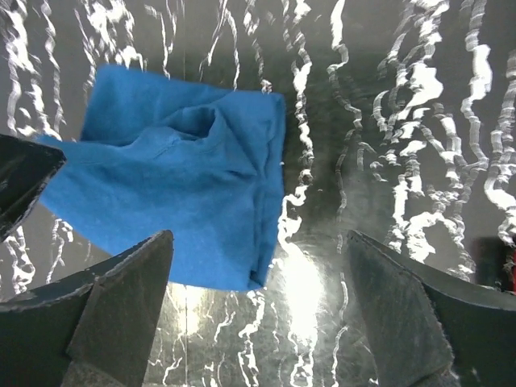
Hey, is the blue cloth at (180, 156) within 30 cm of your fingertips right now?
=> Yes
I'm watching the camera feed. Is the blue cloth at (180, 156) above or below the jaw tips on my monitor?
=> Above
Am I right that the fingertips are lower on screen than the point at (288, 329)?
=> No
